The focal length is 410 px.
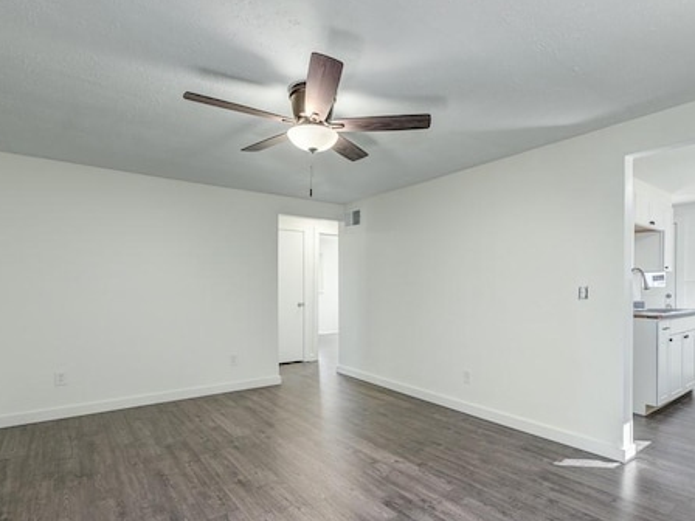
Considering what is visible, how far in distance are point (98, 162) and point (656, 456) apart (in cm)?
540

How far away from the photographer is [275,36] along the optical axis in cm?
197

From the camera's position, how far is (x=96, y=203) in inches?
168

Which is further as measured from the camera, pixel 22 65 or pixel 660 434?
pixel 660 434

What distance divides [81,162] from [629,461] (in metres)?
5.33

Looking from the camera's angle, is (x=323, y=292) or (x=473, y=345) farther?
(x=323, y=292)

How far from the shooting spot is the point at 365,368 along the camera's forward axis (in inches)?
210

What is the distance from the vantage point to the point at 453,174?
13.8ft

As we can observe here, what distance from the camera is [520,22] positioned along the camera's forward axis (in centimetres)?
180

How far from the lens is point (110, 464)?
2.92m

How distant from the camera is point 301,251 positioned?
6.89 meters

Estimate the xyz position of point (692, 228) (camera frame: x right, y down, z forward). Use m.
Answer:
(4.75, -0.43, 5.29)

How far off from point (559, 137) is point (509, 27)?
161 cm

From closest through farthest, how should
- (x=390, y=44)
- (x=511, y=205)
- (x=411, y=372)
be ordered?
(x=390, y=44) < (x=511, y=205) < (x=411, y=372)

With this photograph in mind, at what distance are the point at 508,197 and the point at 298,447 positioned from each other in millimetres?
2799

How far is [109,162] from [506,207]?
3.76 meters

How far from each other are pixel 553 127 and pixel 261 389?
411cm

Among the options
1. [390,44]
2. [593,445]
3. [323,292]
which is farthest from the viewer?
[323,292]

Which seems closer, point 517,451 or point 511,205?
point 517,451

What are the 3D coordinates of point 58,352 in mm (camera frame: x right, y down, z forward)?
(-2727, 893, 3999)

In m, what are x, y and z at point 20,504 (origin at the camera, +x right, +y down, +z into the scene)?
(-1.88, 1.42, 2.40)

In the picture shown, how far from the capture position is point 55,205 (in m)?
4.07

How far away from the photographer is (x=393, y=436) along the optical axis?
3.32 m
